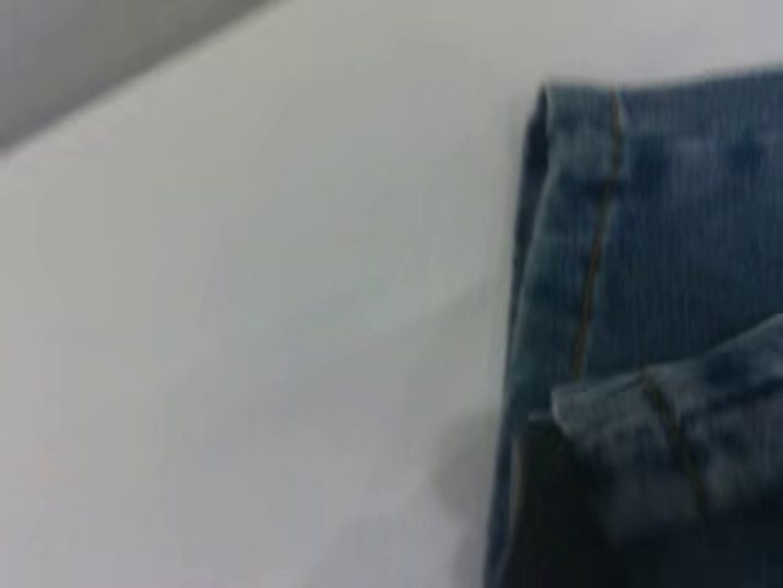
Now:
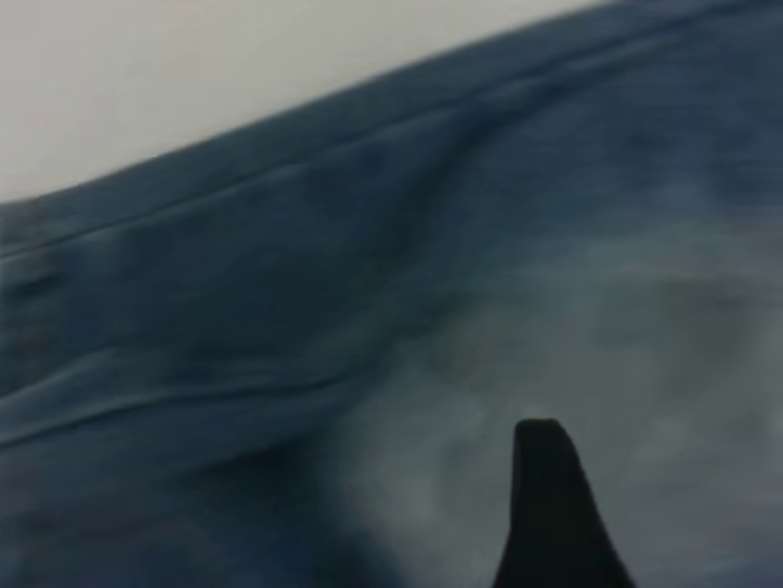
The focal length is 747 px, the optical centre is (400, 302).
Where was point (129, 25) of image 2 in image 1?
out of view
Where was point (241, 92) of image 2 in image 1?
out of view
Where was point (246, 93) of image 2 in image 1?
out of view
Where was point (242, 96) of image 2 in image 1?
out of view
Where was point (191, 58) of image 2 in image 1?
out of view
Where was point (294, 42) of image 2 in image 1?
out of view
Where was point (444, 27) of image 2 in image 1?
out of view
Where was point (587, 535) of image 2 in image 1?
on the gripper
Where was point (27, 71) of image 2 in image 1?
out of view
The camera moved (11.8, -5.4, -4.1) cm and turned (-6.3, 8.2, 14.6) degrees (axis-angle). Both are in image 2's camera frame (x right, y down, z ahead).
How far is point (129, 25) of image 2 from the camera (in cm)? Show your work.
Same point in image 1: out of view, so can't triangulate
Depth by eye ~ 24.0 cm
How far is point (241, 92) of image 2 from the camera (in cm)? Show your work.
Same point in image 1: out of view, so can't triangulate
Depth by eye ~ 23.6 cm
